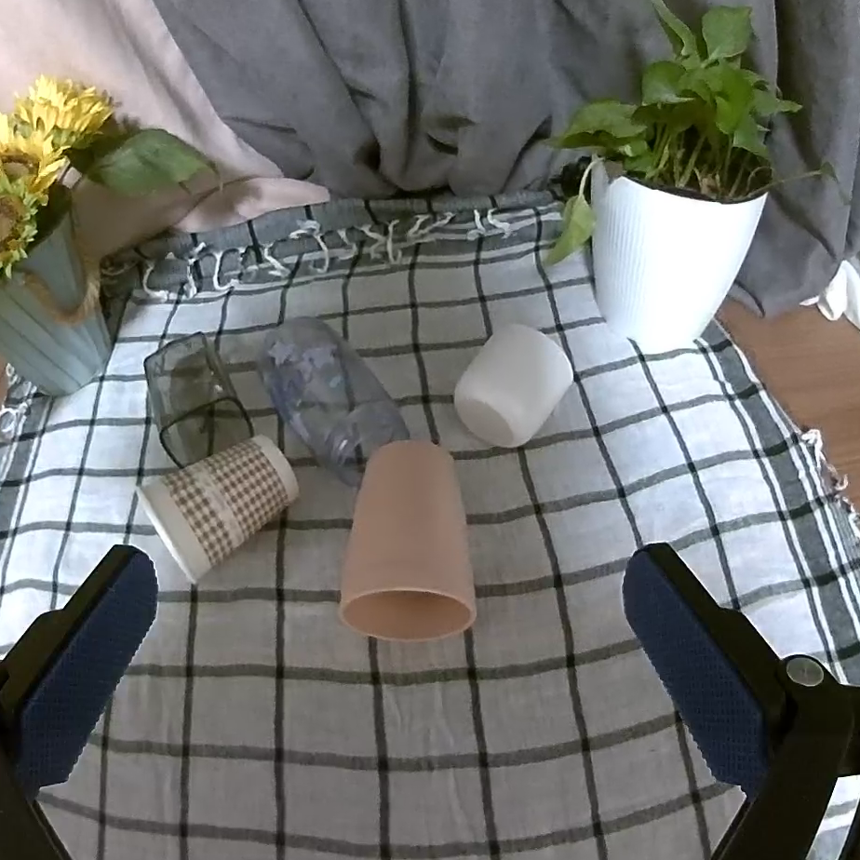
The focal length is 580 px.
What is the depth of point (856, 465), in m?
0.34
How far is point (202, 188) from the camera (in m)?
0.56
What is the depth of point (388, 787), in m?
0.26
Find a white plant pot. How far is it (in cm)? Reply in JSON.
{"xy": [669, 267], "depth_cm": 37.3}
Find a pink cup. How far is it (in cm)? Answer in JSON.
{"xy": [409, 546], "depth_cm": 29.1}
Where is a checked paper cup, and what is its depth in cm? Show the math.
Position in the image: (220, 504)
Opposite edges: (199, 461), (249, 538)
Size in pixels = sqrt((249 - 199)^2 + (538 - 461)^2) = 92 px
Real size ≈ 5.8 cm
Depth = focal length * real size / size in pixels = 580 * 5.8 / 92 = 36.6 cm
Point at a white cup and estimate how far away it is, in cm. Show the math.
Position in the image: (513, 385)
Opposite edges: (476, 436), (547, 336)
Size in pixels = sqrt((547 - 476)^2 + (436 - 336)^2) = 123 px
Real size ≈ 8.4 cm
Depth = focal length * real size / size in pixels = 580 * 8.4 / 123 = 39.6 cm
